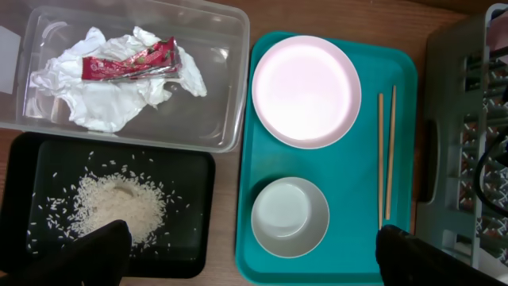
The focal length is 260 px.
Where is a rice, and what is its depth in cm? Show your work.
Position in the image: (119, 207)
Edges: (78, 201), (163, 215)
Apparent span = √((163 - 78)² + (215 - 201)²) = 86 px
Real span ≈ 12.6 cm
Distance from the camera = focal length × real span / apparent span = 260 × 12.6 / 86 = 38.1 cm
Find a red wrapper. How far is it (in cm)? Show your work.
Position in the image: (130, 64)
Edges: (82, 78), (178, 55)
Apparent span = √((178 - 82)² + (78 - 55)²) = 99 px
Real span ≈ 13.3 cm
Distance from the camera = focal length × real span / apparent span = 260 × 13.3 / 99 = 34.9 cm
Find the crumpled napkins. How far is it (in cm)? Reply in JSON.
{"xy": [103, 103], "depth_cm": 37.4}
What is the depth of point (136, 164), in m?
0.40
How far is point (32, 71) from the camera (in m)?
0.37
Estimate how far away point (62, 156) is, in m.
0.38
